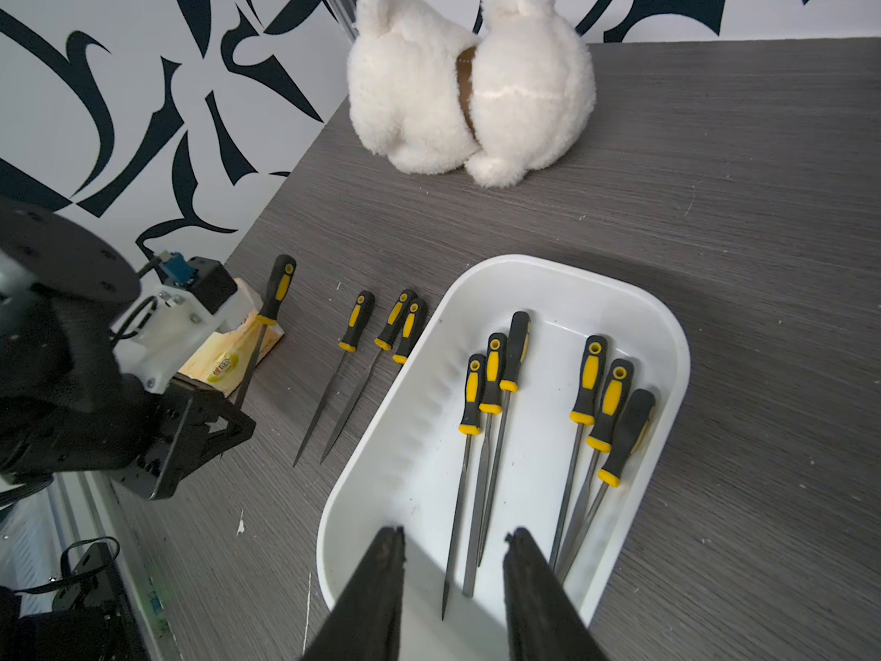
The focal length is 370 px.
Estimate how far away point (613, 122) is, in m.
0.371
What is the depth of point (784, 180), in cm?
28.2
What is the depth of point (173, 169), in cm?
52.6
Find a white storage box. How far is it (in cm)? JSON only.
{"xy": [522, 266], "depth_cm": 26.7}
